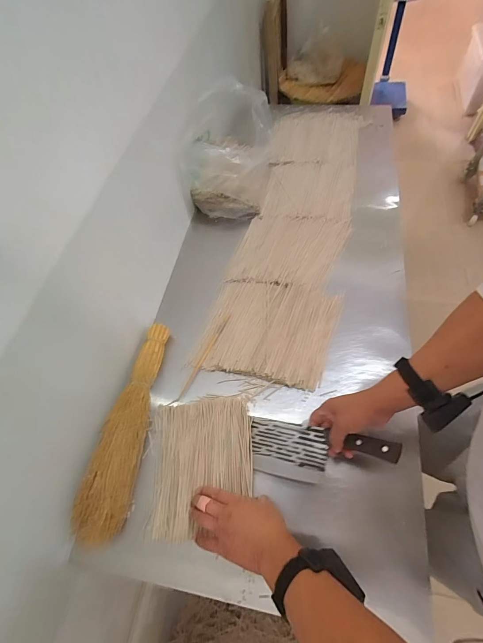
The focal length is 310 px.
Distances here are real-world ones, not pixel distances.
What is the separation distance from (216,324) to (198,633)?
107.3cm

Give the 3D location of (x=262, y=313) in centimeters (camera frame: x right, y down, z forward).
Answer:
(5.0, -1.9, 74.6)

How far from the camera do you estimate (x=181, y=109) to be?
890mm

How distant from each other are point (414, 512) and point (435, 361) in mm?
609

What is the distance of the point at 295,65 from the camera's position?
1.723 m

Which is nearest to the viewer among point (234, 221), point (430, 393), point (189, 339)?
point (430, 393)

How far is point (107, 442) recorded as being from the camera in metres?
0.576

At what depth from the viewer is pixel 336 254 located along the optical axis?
829mm

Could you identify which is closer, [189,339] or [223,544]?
[223,544]

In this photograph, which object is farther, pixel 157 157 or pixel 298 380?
pixel 157 157

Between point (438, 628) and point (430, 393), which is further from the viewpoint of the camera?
point (438, 628)

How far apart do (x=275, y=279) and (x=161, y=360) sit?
34.2cm

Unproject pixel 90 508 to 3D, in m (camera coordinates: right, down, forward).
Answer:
(-0.252, 0.312, 0.525)

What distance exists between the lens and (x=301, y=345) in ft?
2.306

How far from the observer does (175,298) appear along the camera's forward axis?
808 mm

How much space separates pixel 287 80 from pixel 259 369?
70.21 inches

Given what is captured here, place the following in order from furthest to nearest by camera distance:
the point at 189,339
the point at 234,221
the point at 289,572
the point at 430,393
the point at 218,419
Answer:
the point at 234,221 → the point at 189,339 → the point at 218,419 → the point at 430,393 → the point at 289,572

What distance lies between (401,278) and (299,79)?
153.0cm

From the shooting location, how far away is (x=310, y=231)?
2.872ft

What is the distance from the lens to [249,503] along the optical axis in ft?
1.626

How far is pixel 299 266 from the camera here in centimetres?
80.9

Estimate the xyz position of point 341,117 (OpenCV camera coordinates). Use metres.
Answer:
(0.360, -0.731, 1.125)

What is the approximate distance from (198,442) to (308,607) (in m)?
0.321
